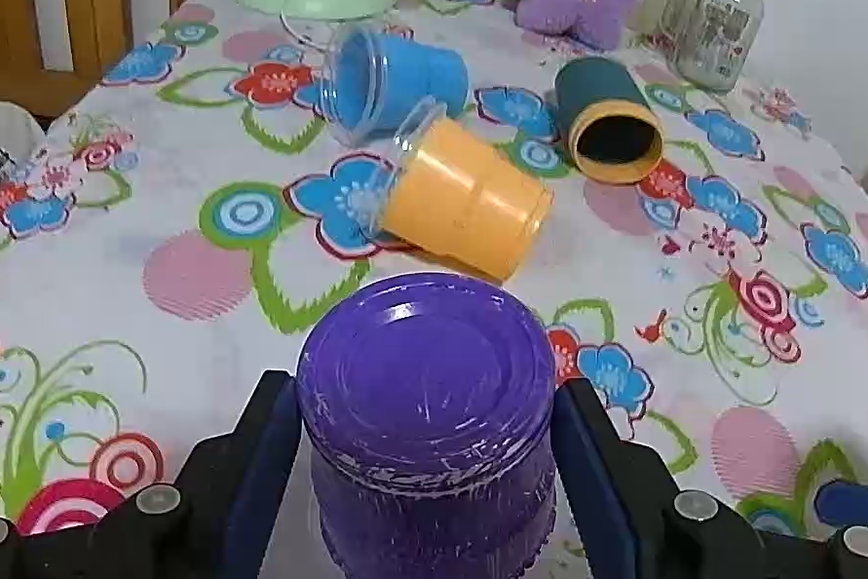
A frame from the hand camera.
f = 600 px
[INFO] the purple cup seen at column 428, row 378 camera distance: 0.115 m
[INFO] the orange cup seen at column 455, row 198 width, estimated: 0.076 m
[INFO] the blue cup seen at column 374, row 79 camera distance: 0.359 m
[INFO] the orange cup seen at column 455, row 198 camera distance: 0.280 m
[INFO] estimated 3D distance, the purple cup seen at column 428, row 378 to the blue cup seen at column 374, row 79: 0.273 m
